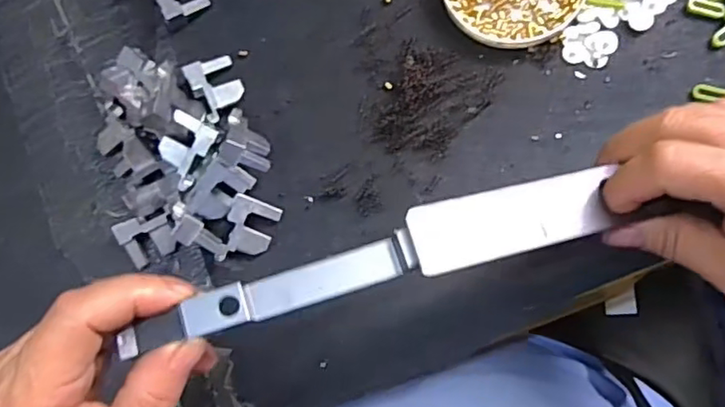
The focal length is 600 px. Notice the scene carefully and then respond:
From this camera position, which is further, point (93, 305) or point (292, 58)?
point (292, 58)

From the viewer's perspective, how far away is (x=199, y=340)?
217mm

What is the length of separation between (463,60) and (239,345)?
0.19 m

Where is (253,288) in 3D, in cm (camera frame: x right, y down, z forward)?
(-4.2, 3.3, 23.2)

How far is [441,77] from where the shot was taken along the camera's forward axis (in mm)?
319

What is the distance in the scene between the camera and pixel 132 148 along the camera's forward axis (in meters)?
0.32

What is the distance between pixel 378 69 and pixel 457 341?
0.15 meters

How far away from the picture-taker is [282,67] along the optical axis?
336mm

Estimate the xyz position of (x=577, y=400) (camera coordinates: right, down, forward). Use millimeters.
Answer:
(126, 116, 355)

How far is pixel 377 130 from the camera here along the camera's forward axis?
1.063 feet

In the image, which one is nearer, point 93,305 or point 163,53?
point 93,305

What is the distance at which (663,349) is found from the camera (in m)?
0.44

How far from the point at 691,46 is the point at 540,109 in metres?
0.08

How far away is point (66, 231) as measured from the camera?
0.34 meters

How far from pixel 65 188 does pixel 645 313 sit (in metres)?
0.41

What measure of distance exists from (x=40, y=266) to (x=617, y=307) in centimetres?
38.1

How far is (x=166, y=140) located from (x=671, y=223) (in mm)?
240

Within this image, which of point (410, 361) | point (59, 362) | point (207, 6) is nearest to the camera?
point (59, 362)

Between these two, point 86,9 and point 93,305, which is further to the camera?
point 86,9

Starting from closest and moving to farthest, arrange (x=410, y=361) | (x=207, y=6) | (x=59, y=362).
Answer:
1. (x=59, y=362)
2. (x=410, y=361)
3. (x=207, y=6)

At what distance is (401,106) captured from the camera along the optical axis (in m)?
0.32

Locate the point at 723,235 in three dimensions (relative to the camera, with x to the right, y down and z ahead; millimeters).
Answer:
(139, 12, 232)

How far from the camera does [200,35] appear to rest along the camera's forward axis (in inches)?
13.40
